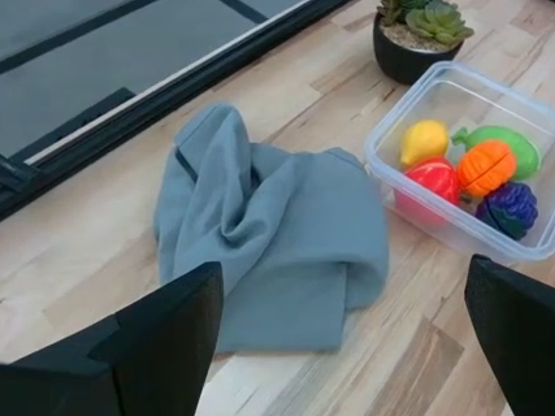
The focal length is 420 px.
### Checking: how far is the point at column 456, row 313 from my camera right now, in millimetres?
In this image, the depth of the point at column 456, row 313 is roughly 340 mm.

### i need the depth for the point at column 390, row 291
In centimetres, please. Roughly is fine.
The point at column 390, row 291 has a depth from the camera of 35 cm.

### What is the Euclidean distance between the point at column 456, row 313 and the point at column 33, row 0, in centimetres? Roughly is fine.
The straight-line distance between the point at column 456, row 313 and the point at column 33, row 0 is 223 cm.

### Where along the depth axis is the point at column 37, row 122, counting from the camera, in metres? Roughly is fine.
Looking through the camera, the point at column 37, row 122 is about 1.52 m away.

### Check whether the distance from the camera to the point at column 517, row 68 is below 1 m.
Yes

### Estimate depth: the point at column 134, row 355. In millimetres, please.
From the lens, the point at column 134, row 355 is about 65 mm away.

